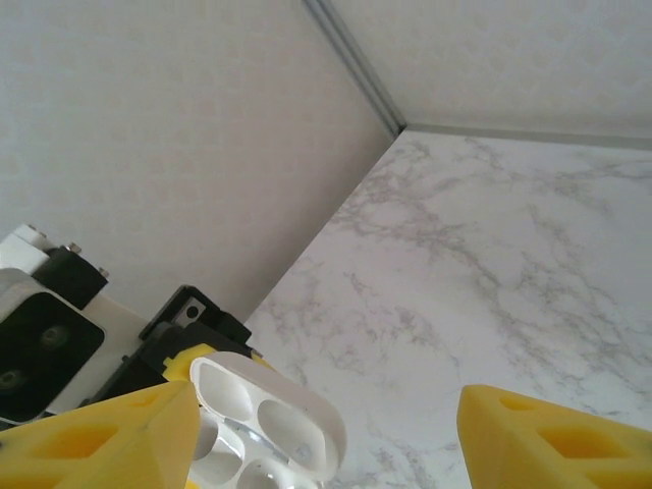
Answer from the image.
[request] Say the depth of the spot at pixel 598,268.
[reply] 44.1 centimeters
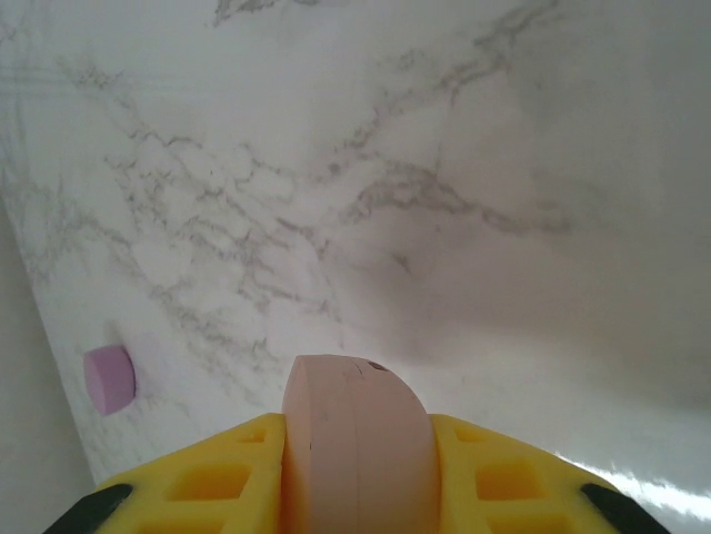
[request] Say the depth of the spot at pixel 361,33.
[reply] 11.5 centimeters
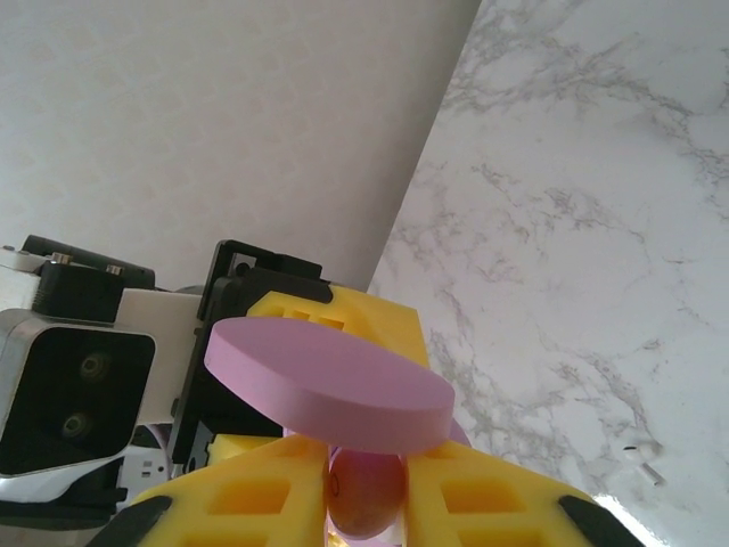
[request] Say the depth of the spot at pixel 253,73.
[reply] 64.3 centimeters
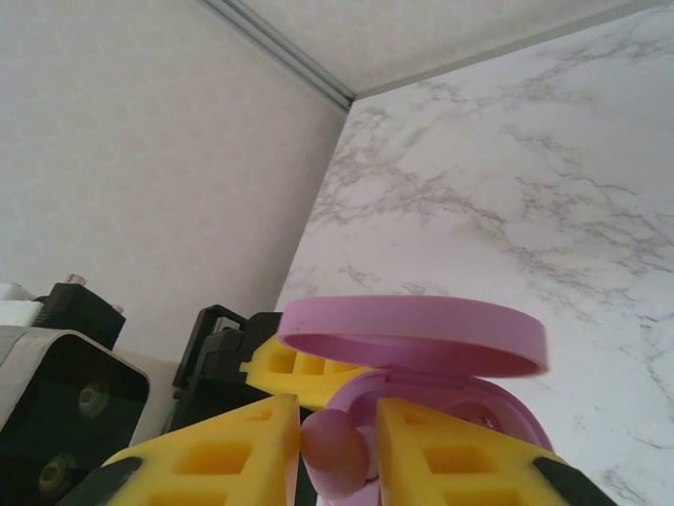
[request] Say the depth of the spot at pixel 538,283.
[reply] 40.0 centimeters
